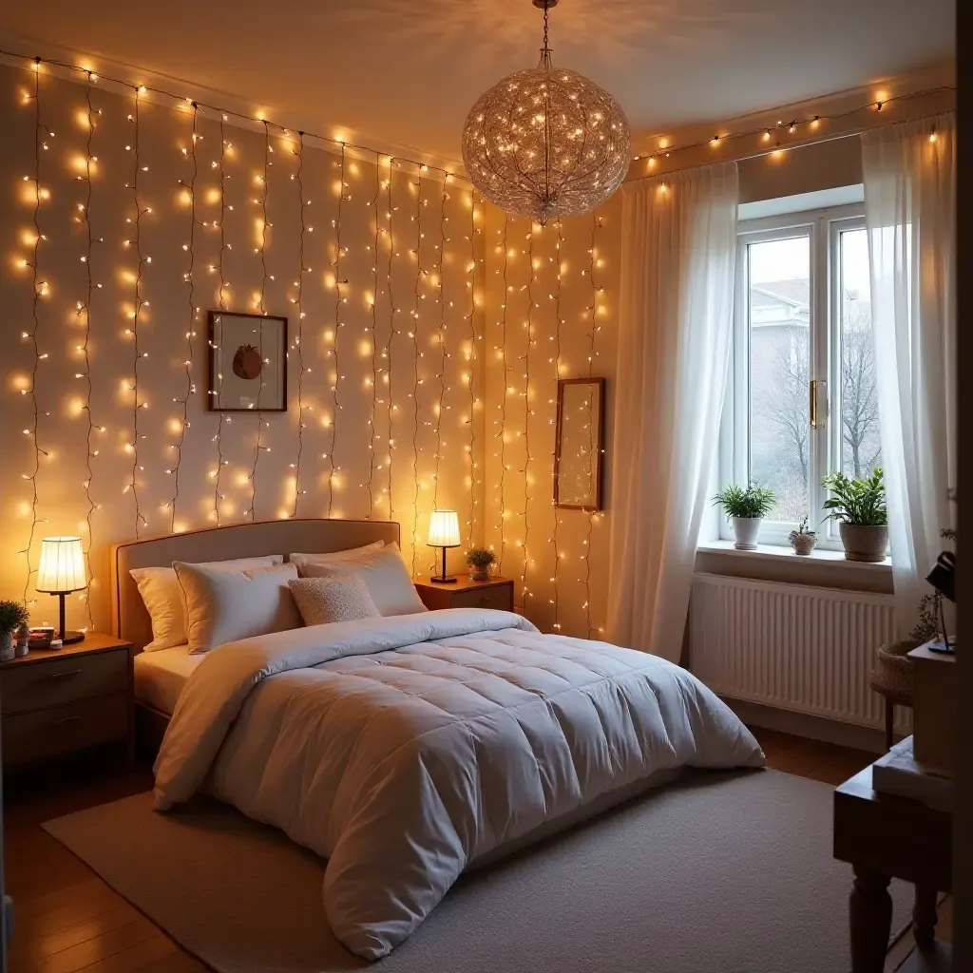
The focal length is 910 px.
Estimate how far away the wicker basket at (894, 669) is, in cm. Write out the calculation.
Edges: (906, 640), (900, 705)
Real span ≈ 25.1 cm
Span in pixels = √((906 − 900)² + (705 − 640)²) = 65 px
Depth = focal length × real span ÷ span in pixels = 910 × 25.1 ÷ 65 = 351.4 cm
